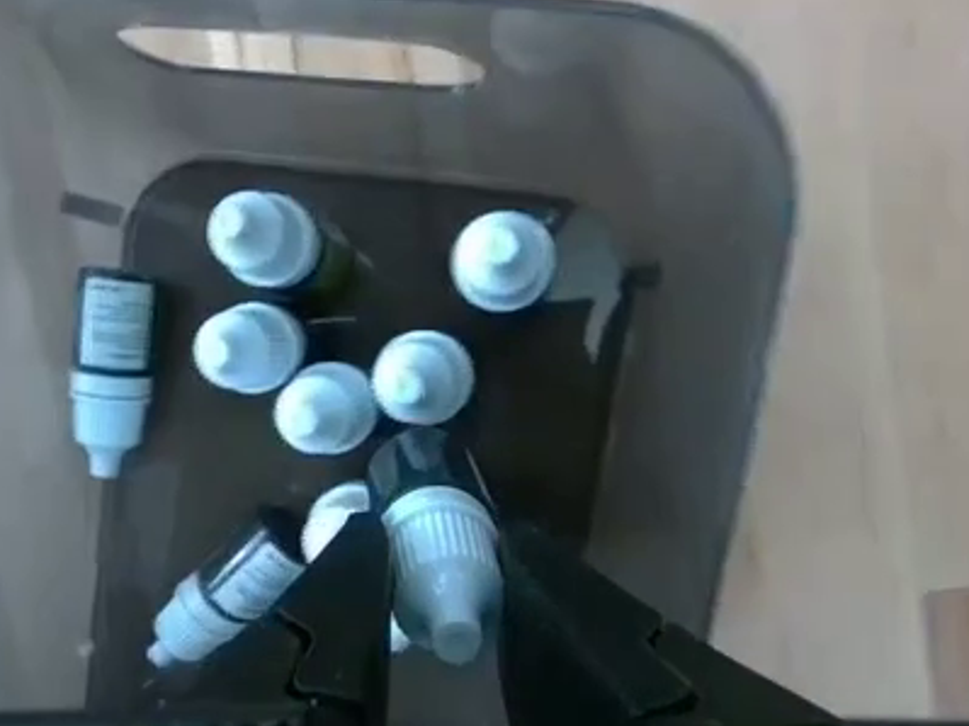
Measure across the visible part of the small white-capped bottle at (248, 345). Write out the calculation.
True span ~ 1.8 cm
Edge pixels: (248, 302), (248, 392)
Span in the image = 392 - 302 = 90 px
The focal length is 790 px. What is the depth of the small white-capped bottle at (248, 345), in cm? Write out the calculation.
Depth = focal length * true span / span in the image = 790 * 1.8 / 90 = 15.8 cm
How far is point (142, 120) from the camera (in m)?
0.190
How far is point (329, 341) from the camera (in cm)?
18.4
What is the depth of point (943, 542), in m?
0.165
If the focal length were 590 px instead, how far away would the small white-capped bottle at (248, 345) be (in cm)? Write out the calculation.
Depth = focal length * true span / span in the image = 590 * 1.8 / 90 = 11.8 cm
